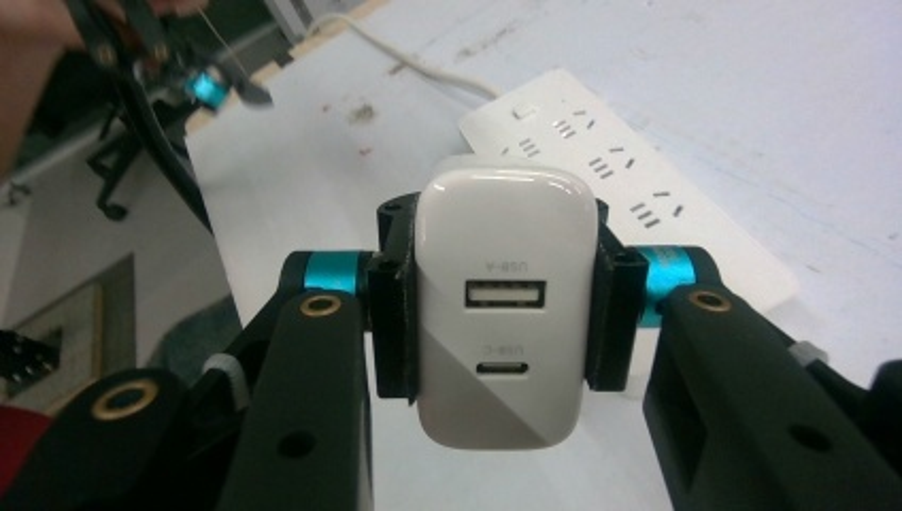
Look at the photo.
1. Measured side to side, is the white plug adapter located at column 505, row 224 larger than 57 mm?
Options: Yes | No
No
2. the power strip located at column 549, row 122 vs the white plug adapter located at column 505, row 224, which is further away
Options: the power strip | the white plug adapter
the power strip
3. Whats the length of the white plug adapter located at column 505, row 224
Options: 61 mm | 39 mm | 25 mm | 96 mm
61 mm
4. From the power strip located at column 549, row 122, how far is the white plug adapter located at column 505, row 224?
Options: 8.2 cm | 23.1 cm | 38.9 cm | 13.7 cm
23.1 cm
